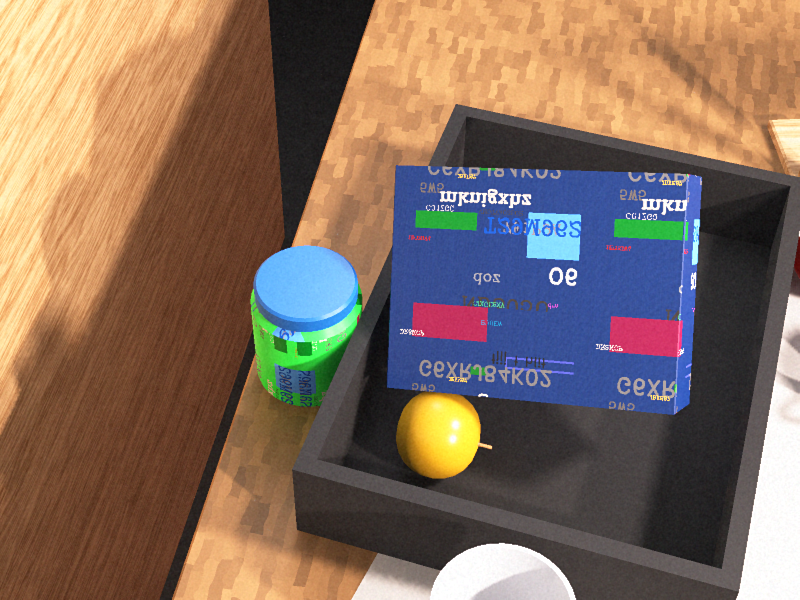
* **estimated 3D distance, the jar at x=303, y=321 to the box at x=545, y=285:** 17.4 cm
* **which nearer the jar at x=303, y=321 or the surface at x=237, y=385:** The jar at x=303, y=321
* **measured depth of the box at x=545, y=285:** 93.2 cm
